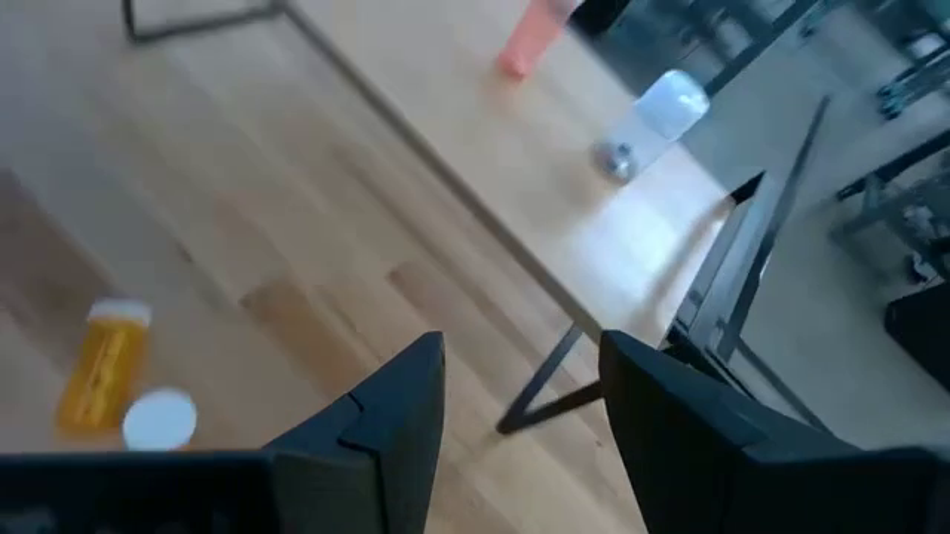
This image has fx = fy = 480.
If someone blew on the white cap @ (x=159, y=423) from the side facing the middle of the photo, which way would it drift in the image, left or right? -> Left.
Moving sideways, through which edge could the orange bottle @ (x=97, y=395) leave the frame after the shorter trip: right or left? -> Left.
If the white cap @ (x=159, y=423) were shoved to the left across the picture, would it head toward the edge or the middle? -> The edge.
